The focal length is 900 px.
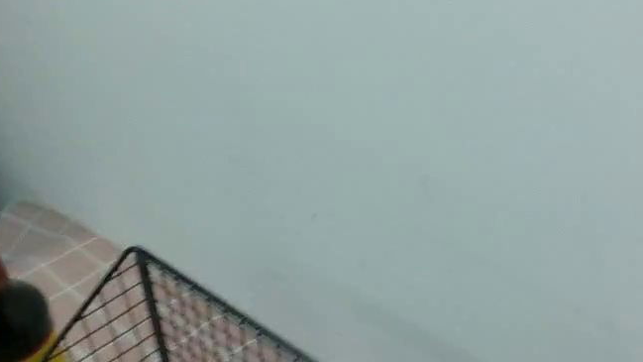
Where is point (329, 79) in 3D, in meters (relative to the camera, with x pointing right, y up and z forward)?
(0.005, 0.061, 0.547)

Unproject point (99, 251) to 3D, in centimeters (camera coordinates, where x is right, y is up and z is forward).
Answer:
(-22.5, -7.2, 92.1)

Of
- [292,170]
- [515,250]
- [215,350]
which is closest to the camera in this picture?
[515,250]

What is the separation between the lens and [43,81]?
0.828 m

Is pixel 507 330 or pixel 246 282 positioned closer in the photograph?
pixel 507 330

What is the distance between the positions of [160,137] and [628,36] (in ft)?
1.392

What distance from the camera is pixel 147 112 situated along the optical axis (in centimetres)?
72.0

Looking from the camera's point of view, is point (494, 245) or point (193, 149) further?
point (193, 149)

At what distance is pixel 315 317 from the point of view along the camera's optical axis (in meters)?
0.683

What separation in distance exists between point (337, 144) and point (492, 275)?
0.423 feet

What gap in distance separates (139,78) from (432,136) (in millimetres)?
289

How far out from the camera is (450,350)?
0.582m

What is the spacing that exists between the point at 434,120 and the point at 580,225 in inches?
3.91

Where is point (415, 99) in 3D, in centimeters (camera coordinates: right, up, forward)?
(5.3, 4.5, 50.3)

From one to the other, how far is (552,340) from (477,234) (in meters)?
0.075

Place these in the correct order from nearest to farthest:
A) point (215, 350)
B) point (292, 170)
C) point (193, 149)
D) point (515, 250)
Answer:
point (515, 250) → point (292, 170) → point (193, 149) → point (215, 350)

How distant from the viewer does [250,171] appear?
653 millimetres

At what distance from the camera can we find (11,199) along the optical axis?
1025 millimetres

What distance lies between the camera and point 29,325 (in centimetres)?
56.4

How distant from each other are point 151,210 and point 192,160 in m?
0.113

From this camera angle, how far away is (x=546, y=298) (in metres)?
0.500

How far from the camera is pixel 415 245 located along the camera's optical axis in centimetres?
55.9

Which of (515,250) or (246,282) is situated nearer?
(515,250)
